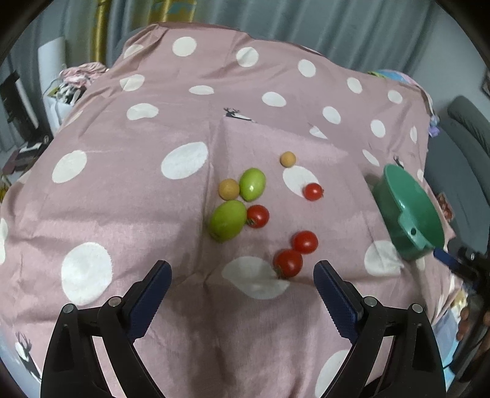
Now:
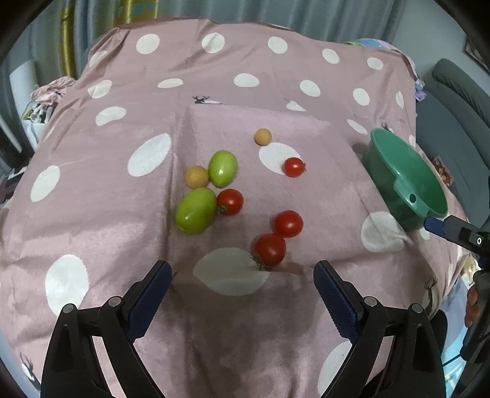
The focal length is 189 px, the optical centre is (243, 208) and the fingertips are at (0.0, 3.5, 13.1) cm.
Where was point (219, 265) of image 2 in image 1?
[244, 272]
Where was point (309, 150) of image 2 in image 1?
[327, 177]
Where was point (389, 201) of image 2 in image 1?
[392, 232]
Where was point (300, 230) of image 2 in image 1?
[315, 249]
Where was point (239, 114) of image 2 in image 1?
[268, 134]
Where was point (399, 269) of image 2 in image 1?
[394, 293]
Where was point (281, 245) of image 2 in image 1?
[299, 259]
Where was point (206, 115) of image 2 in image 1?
[238, 130]
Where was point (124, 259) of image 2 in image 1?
[155, 255]
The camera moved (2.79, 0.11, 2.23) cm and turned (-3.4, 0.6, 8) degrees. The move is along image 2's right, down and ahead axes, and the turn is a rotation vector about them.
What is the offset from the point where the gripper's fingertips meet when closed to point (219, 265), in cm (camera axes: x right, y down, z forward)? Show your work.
Same point in image 1: (244, 272)
Lens distortion: small
Without the rotation = (244, 272) rotated by (3.4, -0.6, -8) degrees = (250, 259)
Shift in x = 250 - 219 = 31 px
Pixels from centre = 250 - 243 = 7 px
Depth = (focal length * move right - pixels from centre * move ahead) / shift = (189 * 2.79 - 7 * 2.23) / 31 = (527.31 - 15.61) / 31 = 511.7 / 31 = 16.5 cm
Right of the camera ≈ -2.1 cm
Down from the camera ≈ 5.2 cm
Offset = (right, down, depth) - fingertips = (-2.1, 5.2, 16.5) - (0.0, 3.5, 13.1) = (-2.1, 1.7, 3.4) cm
Between the fingers? no
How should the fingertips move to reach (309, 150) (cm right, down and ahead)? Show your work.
Same point in image 1: (327, 177)
Lens distortion: too large to triangulate
Depth by eye ≈ 28.8 cm
Right of the camera ≈ 11.0 cm
Down from the camera ≈ -9.6 cm
Offset = (right, down, depth) - fingertips = (11.0, -9.6, 28.8) - (0.0, 3.5, 13.1) = (11.0, -13.1, 15.7) cm
Between the fingers? no
